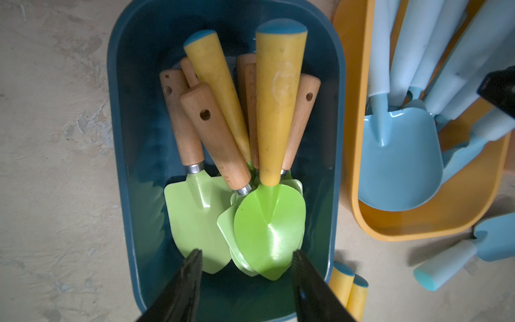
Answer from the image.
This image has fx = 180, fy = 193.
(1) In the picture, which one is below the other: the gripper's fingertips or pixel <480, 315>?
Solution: Pixel <480, 315> appears below the gripper's fingertips in the picture.
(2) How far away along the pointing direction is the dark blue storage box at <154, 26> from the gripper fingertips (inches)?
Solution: 3.5 in along the approach axis.
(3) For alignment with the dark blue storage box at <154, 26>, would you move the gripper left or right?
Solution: Left, judging by the image.
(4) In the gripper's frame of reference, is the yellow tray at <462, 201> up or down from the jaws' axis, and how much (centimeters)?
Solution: You'd move 3.7 cm down.
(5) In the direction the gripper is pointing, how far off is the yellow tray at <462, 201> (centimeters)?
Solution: 8.6 cm forward.
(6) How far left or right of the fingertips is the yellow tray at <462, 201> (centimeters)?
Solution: I'd say 22.3 cm to the right.
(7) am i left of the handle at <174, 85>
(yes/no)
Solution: no
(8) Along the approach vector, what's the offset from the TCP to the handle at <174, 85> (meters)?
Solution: Around 0.096 m forward.
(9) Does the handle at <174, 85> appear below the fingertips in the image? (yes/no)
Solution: No.
